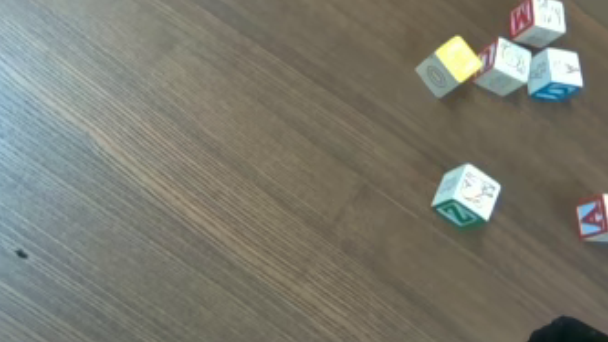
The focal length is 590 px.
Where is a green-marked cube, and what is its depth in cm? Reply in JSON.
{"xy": [470, 191], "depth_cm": 40.3}
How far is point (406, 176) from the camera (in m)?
0.428
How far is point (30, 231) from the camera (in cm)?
34.5
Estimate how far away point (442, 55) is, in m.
0.439
